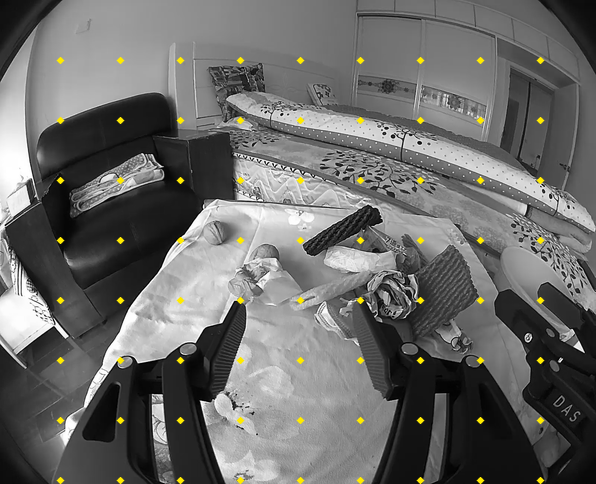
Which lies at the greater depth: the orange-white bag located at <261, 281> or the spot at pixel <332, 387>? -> Looks like the orange-white bag located at <261, 281>.
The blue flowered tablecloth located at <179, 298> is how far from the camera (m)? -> Maybe 0.232 m.
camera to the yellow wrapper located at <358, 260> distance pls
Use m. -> Depth: 0.243 m.
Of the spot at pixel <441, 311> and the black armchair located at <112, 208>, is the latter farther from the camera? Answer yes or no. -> Yes
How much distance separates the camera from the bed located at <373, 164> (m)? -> Looks like 0.659 m.
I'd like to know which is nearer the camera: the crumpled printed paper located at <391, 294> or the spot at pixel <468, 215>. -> That's the crumpled printed paper located at <391, 294>.
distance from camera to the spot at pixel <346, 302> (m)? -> Close to 0.220 m.
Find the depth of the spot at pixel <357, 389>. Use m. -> It's 0.164 m away.
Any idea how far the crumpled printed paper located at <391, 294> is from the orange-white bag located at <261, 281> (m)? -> Best guess: 0.123 m.
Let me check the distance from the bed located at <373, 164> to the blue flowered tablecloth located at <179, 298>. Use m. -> They're about 0.645 m apart.
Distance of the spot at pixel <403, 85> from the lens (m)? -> 2.012 m.
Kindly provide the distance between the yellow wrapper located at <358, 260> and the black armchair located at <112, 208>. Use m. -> Estimated: 0.824 m.
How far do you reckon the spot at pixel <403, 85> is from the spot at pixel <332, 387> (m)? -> Straight line: 2.985 m.
